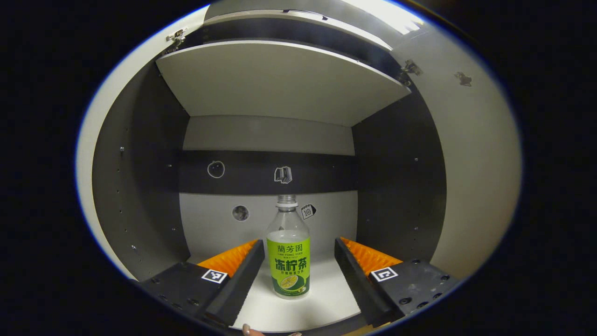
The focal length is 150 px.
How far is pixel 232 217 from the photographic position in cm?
30.4

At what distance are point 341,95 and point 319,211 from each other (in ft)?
1.068

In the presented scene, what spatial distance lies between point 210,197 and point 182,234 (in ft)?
0.469

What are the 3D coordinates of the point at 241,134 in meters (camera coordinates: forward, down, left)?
(0.345, -0.099, 0.140)

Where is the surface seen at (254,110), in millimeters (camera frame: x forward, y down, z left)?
(342, -171, 110)

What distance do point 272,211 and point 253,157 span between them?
0.499 ft

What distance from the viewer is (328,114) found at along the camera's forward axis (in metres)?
0.377

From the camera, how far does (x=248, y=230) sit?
31.0cm

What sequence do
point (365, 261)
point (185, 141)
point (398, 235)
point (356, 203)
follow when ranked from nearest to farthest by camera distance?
point (365, 261) < point (398, 235) < point (185, 141) < point (356, 203)

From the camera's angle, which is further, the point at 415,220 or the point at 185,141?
the point at 185,141

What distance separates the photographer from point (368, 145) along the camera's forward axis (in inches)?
15.20

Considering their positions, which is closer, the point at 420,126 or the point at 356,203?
the point at 420,126

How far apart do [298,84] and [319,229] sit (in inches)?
15.41

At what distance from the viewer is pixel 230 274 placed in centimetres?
7.7

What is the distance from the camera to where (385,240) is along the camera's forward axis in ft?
0.965

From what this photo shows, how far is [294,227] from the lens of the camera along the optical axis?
0.188m

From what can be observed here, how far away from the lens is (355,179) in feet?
1.387

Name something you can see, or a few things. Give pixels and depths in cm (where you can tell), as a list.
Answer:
- dark band (266, 172)
- bottle (288, 254): 17.1 cm
